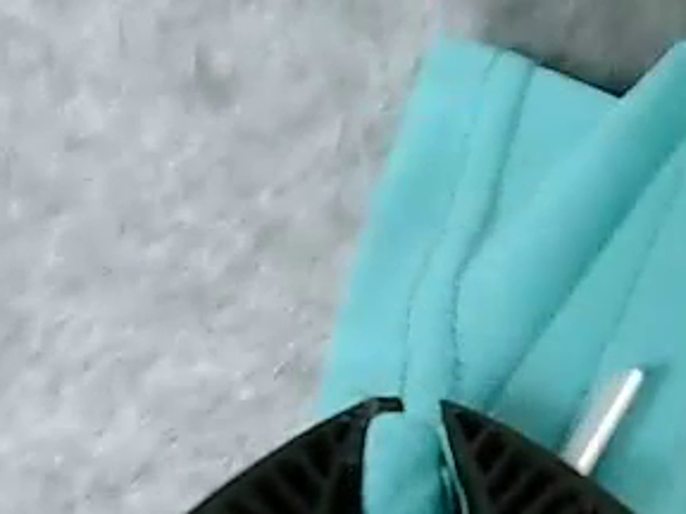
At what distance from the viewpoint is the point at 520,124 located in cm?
21.3

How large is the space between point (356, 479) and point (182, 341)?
140 mm

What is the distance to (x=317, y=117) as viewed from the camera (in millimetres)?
234

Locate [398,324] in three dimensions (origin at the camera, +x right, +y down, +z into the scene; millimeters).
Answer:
(12, 15, 231)

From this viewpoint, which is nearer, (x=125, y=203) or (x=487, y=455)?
(x=487, y=455)

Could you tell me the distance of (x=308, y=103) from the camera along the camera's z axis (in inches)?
9.17

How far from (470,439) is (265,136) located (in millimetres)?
124

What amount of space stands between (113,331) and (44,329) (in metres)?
0.016

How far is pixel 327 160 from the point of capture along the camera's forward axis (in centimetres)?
23.7

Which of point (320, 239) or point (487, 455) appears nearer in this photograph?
point (487, 455)

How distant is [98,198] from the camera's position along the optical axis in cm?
24.7

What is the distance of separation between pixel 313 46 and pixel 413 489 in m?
0.128

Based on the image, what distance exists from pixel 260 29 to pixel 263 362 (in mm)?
76

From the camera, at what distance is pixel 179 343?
25.6 centimetres

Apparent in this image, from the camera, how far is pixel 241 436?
0.857 feet

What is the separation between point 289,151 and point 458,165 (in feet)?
0.131

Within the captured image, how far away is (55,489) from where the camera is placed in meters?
0.273

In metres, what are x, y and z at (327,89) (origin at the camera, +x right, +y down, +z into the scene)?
(-0.003, -0.036, 0.231)

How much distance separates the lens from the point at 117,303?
255 mm

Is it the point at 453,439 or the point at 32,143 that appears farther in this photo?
the point at 32,143

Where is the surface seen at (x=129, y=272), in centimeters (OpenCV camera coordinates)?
(-4.8, 0.4, 25.2)
